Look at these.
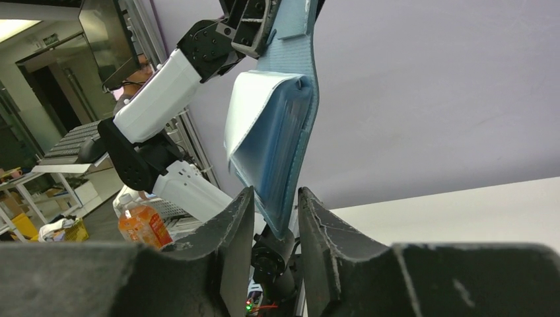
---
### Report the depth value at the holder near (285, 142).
The holder near (285, 142) sits about 13.5cm away.

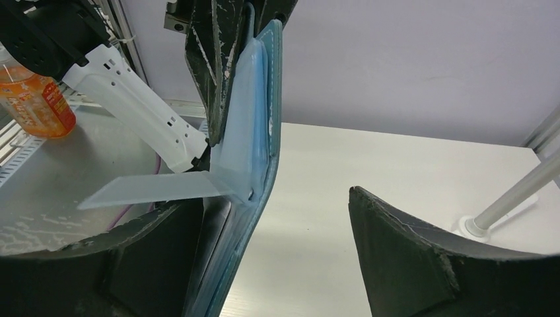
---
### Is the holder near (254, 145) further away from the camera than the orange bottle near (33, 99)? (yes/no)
No.

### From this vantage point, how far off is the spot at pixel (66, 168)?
60.6cm, roughly.

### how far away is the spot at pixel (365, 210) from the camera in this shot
The spot at pixel (365, 210) sits about 11.8cm away.

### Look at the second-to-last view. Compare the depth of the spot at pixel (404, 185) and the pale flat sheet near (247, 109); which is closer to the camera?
The closer one is the pale flat sheet near (247, 109).

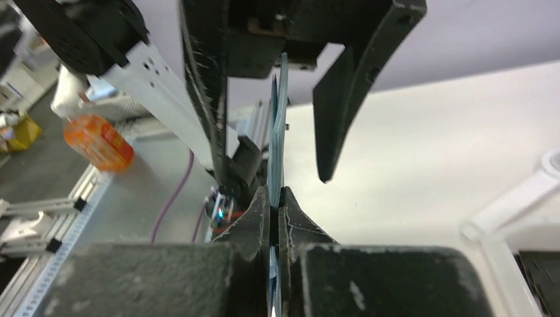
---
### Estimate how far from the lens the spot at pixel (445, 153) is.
I'd estimate 50.9cm.

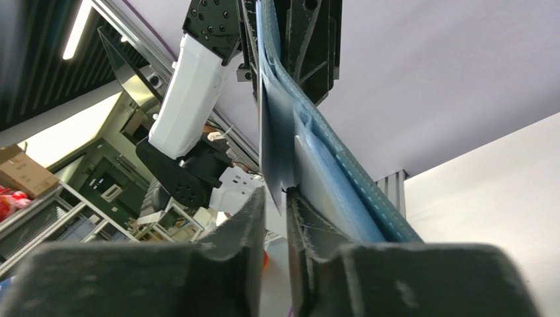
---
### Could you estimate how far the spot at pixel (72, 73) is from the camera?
338.0cm.

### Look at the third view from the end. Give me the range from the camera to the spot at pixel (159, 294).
About 9.2cm.

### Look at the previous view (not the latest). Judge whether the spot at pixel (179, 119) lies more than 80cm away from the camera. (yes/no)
No.

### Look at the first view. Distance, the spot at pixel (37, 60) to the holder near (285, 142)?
535.5cm or so.

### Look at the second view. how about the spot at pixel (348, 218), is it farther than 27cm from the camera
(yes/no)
Yes.

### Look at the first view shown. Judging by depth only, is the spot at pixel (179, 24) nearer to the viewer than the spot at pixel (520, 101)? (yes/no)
No.

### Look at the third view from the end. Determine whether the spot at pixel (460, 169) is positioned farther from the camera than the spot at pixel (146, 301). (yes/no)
Yes.

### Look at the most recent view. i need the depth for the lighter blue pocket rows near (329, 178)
10.1cm, roughly.

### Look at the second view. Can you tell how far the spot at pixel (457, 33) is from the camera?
It's about 56.7cm away.

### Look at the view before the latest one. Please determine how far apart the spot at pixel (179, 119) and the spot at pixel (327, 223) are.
29.2cm or so.

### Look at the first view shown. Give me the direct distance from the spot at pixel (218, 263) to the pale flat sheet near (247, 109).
Best guess: 9.8cm.

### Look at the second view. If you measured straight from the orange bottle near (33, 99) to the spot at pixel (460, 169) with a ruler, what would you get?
They're about 93.2cm apart.

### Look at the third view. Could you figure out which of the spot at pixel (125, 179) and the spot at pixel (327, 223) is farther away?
The spot at pixel (125, 179) is further.

